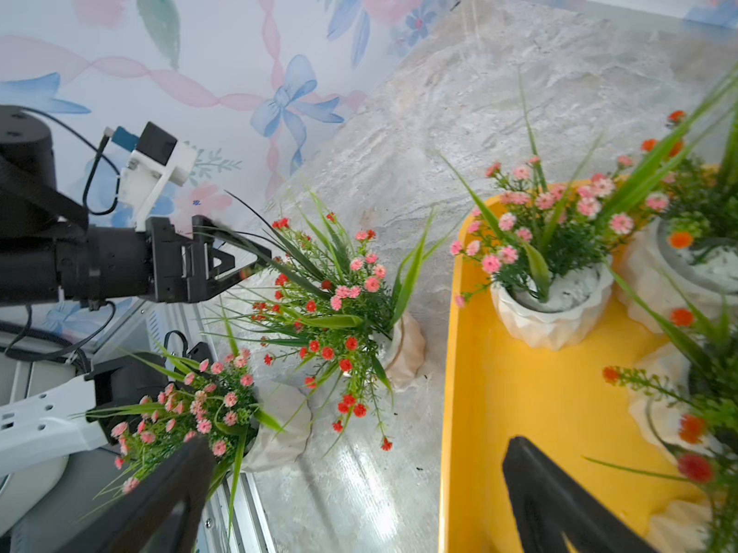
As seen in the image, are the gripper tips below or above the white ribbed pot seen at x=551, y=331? below
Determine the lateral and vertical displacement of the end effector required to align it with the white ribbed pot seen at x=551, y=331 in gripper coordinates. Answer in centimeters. right: 16 cm and down: 7 cm
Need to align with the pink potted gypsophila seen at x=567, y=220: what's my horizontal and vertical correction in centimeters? right: 13 cm and up: 3 cm
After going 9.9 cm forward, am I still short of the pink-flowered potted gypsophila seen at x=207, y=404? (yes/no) yes
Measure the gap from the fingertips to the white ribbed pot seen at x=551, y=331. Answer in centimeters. 23 cm
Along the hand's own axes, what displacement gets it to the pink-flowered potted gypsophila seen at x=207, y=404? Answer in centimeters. left: 14 cm, down: 14 cm and forward: 14 cm
